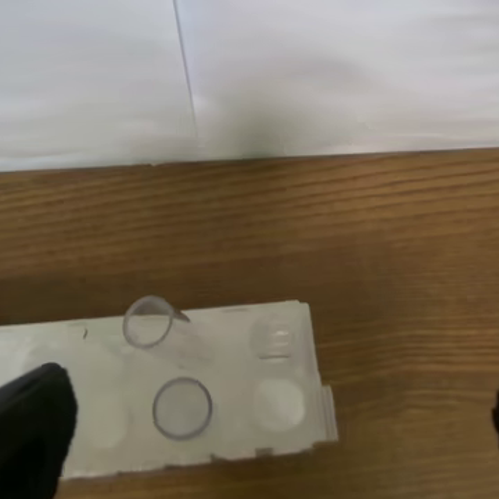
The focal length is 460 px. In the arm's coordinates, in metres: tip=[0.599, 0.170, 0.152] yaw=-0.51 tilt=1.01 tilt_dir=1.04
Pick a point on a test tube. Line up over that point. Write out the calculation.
Test tube: pixel (161, 333)
Going straight down, the gripper lands at: (276, 437)
Offset right in the image ~ -0.047 m
Offset up in the image ~ 0.038 m
Image right, in the arm's axes = (cos(yaw), sin(yaw)) = (cos(-0.51), sin(-0.51)) = (0.873, -0.488)
Image up, in the arm's axes = (-sin(yaw), cos(yaw)) = (0.488, 0.873)
Move = offset right * image right + offset up * image up = -0.047 * (0.873, -0.488) + 0.038 * (0.488, 0.873) = (-0.022, 0.056) m
Goal = tip + move = (0.599, 0.170) + (-0.022, 0.056) = (0.577, 0.226) m
Length of the move = sqrt((-0.022)**2 + 0.056**2) = 0.060 m
Already lined up (within 0.02 m)? 0.060 >= 0.02, so no
